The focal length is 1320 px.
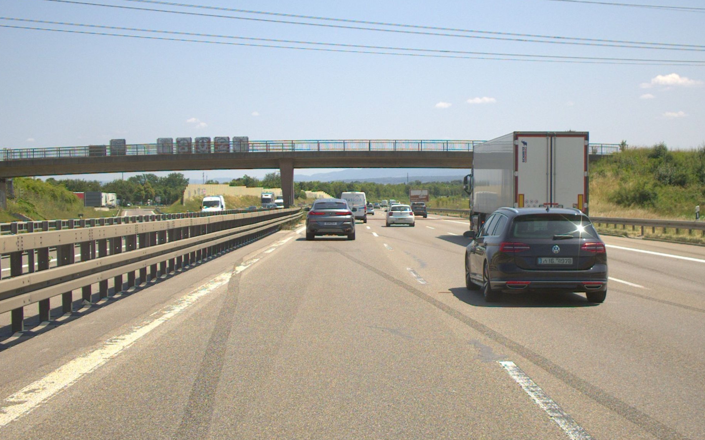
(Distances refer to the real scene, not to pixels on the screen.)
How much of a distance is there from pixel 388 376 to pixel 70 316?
690cm

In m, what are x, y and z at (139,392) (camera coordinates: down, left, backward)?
(1.34, 1.66, -10.29)

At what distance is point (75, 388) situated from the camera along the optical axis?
10.5m

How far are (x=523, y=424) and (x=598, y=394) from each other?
1.56 m

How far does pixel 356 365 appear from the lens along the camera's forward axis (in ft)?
39.5

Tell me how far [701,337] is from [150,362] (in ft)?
20.5

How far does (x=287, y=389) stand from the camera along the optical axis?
10.5m

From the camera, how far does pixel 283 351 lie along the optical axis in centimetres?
1321

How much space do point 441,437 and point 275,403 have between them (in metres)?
1.80

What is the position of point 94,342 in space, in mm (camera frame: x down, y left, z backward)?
(1273, 2688, -13731)

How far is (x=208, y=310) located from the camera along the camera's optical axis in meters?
17.9

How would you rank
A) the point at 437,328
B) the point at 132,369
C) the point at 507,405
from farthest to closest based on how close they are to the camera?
the point at 437,328
the point at 132,369
the point at 507,405

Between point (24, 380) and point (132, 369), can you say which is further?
point (132, 369)

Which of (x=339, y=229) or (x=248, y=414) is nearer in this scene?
(x=248, y=414)

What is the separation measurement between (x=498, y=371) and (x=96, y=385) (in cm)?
351

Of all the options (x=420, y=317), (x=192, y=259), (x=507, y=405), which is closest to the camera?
(x=507, y=405)

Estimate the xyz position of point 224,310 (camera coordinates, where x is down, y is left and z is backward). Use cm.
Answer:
(123, 175, -1794)

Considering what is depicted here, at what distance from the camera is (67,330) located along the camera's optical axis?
15.1 metres

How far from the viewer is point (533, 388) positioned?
1061 cm

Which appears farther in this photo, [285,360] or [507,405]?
[285,360]

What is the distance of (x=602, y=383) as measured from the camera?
11.0 meters

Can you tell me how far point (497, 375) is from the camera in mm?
11417

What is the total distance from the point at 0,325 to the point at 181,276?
1181 cm
